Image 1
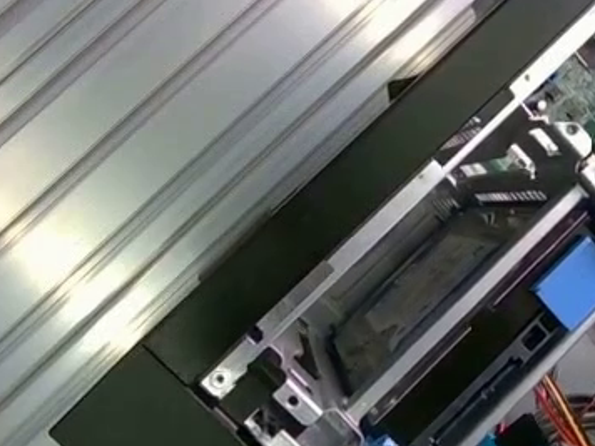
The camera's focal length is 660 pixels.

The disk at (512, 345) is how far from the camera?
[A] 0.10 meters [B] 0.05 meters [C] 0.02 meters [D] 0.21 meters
D
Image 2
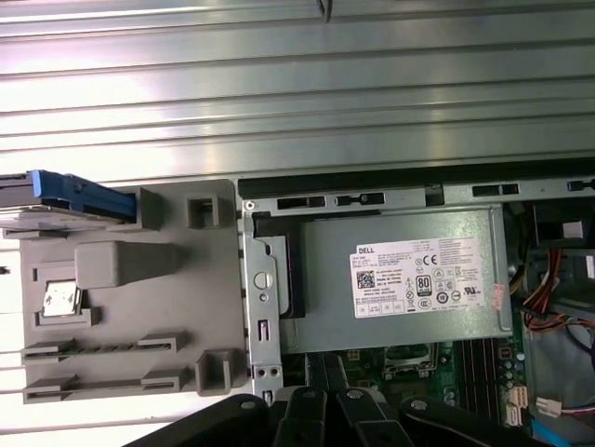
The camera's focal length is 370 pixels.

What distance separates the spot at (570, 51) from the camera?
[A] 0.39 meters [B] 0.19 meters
A
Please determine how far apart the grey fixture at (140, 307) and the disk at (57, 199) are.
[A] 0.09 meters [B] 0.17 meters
B
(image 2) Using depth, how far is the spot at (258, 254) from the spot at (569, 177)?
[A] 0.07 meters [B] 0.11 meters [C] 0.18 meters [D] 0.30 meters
C
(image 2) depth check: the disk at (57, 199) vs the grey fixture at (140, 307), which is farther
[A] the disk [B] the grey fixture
B
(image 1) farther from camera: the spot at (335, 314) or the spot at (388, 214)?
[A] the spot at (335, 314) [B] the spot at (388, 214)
A
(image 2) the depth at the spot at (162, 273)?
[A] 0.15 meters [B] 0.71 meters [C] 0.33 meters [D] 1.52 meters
C
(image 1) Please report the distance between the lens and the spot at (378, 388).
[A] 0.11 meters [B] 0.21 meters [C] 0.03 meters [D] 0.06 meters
B
